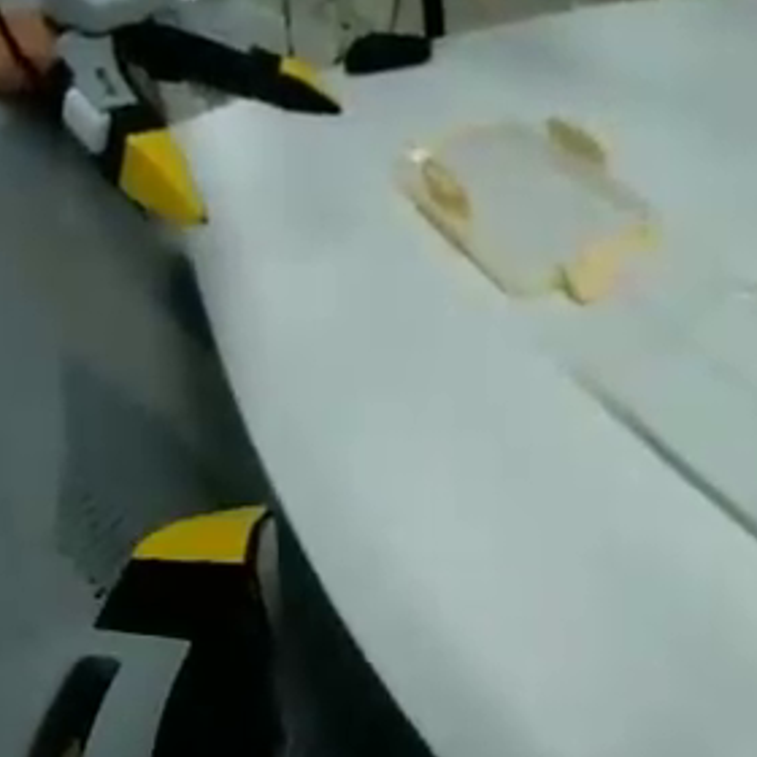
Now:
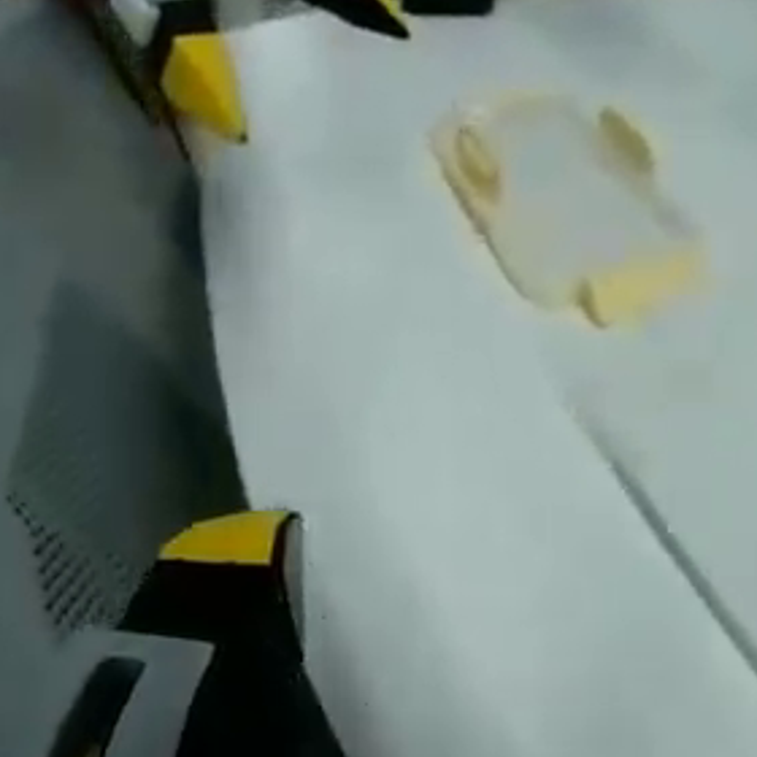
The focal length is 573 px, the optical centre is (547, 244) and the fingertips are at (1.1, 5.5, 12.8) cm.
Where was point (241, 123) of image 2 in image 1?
[200, 206]
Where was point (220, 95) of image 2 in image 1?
[176, 184]
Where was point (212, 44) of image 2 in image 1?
[162, 139]
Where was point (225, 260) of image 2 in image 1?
[222, 320]
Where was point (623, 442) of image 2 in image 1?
[622, 394]
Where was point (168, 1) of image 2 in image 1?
[117, 107]
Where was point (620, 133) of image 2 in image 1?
[568, 136]
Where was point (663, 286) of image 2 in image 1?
[634, 259]
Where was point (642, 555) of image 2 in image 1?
[662, 489]
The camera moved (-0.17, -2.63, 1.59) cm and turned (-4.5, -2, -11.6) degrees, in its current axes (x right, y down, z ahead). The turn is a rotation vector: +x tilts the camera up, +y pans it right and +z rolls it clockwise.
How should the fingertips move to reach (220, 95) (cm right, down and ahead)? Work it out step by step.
Same point in image 1: (176, 184)
Lens distortion: too large to triangulate
Depth by eye ≈ 18.8 cm
Right of the camera ≈ -12.5 cm
Down from the camera ≈ -5.7 cm
Offset = (right, down, depth) − fingertips = (-12.5, -5.7, 18.8) − (1.1, 5.5, 12.8) = (-13.6, -11.2, 6.0) cm
Is that point where the fingertips would close? no
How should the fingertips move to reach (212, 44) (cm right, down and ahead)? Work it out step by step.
Same point in image 1: (162, 139)
Lens distortion: too large to triangulate
Depth by eye ≈ 19.0 cm
Right of the camera ≈ -13.3 cm
Down from the camera ≈ -8.0 cm
Offset = (right, down, depth) − fingertips = (-13.3, -8.0, 19.0) − (1.1, 5.5, 12.8) = (-14.4, -13.5, 6.2) cm
Is that point where the fingertips would close? no
